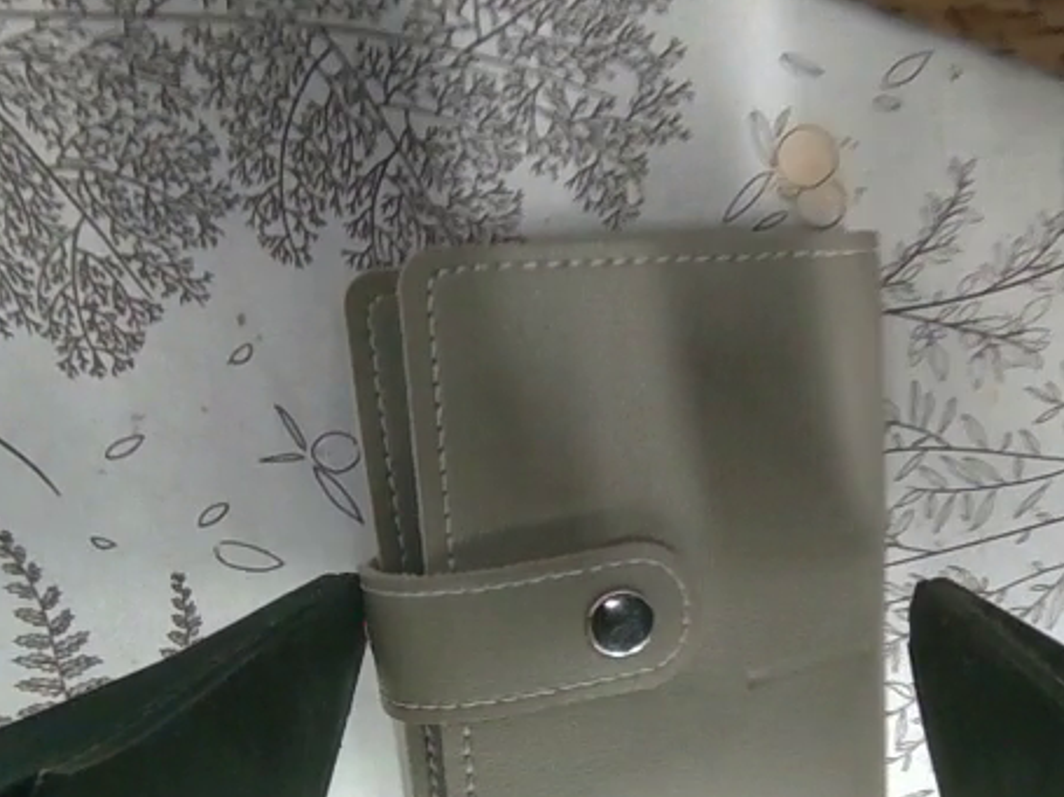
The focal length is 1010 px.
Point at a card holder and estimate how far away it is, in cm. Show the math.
Position in the image: (623, 386)
Endpoints: (369, 603), (880, 573)
Apparent size = sqrt((880 - 369)**2 + (603 - 573)**2) = 512 px
Actual size ~ 7.7 cm
Distance = focal length * actual size / apparent size = 1010 * 7.7 / 512 = 15.2 cm
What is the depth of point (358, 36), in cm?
14.1
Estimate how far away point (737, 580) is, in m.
0.148
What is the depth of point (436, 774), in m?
0.147
